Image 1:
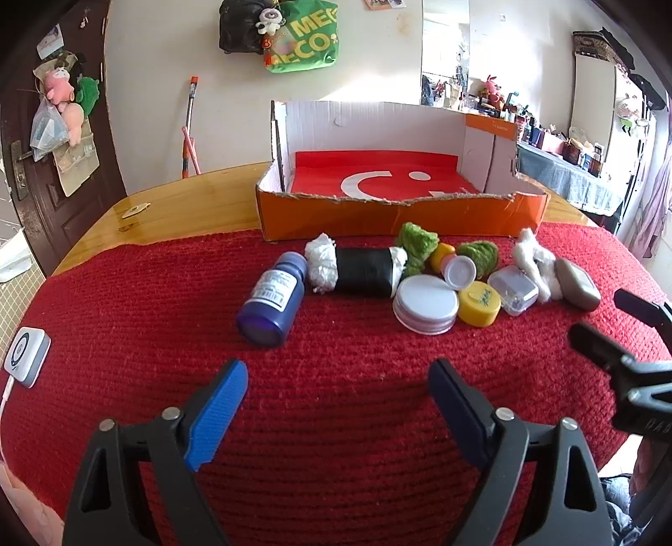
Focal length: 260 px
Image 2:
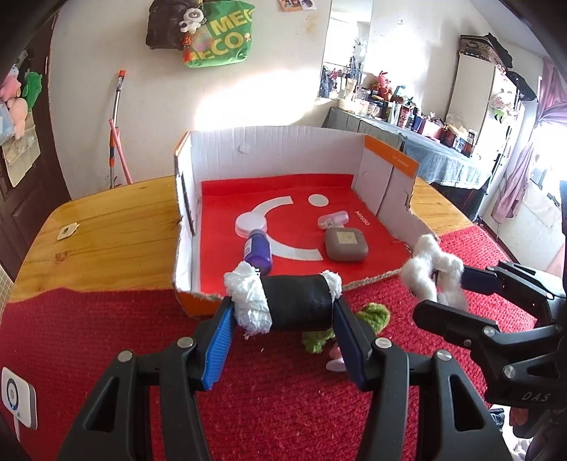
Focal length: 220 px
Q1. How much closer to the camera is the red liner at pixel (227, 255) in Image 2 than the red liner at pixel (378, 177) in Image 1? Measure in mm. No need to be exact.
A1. 92 mm

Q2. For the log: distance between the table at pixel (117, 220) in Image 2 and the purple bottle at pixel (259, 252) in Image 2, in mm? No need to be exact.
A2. 256 mm

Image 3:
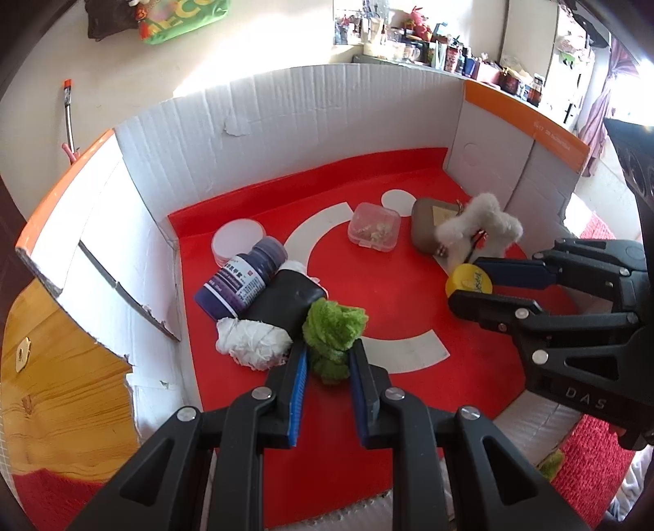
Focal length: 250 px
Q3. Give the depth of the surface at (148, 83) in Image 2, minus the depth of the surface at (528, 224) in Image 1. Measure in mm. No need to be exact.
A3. 538 mm

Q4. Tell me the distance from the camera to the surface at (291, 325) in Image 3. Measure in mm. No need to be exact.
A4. 118 mm

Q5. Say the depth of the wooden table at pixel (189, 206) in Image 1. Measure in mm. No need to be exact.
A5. 290 mm

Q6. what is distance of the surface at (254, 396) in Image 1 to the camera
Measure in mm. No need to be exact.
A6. 109 mm

